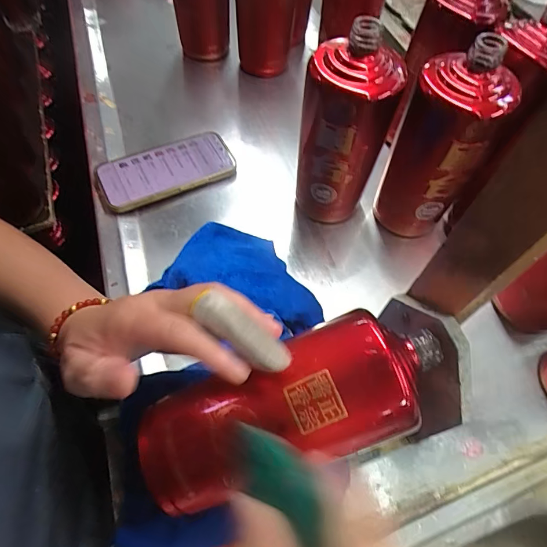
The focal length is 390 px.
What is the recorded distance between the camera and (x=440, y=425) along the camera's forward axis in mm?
280

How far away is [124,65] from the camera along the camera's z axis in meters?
0.695

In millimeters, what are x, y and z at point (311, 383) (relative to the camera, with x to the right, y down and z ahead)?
(22, 65, 227)

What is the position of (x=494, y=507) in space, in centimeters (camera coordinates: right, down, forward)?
(17.7, 18.7, 30.9)

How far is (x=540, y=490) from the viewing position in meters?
0.314

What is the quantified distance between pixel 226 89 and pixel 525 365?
51.4 centimetres

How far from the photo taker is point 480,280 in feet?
0.729

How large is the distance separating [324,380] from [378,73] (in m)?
0.245

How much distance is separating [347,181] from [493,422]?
26.0 cm

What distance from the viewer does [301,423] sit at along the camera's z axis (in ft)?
0.735

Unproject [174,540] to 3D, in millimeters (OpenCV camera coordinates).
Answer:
(-64, 173, 250)

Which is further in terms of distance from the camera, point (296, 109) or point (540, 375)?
point (296, 109)

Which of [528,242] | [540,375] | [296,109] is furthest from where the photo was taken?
[296,109]

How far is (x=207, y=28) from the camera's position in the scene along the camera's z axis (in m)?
0.533

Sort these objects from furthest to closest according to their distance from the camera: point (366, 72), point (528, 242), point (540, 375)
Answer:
point (540, 375)
point (366, 72)
point (528, 242)

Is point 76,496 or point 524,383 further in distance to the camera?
point 524,383

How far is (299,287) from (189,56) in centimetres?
40.9

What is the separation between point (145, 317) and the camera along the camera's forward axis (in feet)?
0.744

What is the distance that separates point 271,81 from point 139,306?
0.445 meters

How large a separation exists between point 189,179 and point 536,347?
413 millimetres

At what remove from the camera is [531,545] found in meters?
0.368

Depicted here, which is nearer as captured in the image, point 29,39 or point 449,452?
point 449,452

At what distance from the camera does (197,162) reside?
46.5cm
